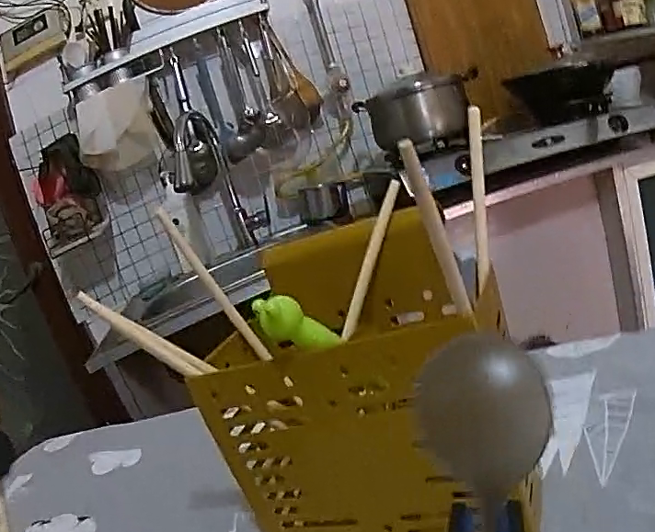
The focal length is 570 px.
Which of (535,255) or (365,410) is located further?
(535,255)

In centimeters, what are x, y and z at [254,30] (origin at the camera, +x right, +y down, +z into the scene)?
(-23.6, -65.8, 149.6)

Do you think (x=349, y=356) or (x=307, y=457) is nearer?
(x=349, y=356)

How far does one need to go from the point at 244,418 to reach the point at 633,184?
3.945 feet

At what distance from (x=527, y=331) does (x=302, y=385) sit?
3.651ft

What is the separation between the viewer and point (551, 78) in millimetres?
1295

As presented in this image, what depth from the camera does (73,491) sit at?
1.631 ft

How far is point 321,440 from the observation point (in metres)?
0.258

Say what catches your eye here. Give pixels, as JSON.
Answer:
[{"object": "grey spoon", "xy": [486, 411]}]

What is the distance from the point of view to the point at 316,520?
27.7 centimetres

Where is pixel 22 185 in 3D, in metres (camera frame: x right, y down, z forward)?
(-0.917, -0.272, 1.501)

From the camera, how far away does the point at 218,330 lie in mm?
1149

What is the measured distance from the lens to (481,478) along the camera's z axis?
0.115 m

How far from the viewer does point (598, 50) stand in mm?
1664

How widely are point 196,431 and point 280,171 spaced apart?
113.9cm

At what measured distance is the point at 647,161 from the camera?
1.175 metres

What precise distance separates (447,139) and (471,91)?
0.436m

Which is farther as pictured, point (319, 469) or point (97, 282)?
point (97, 282)
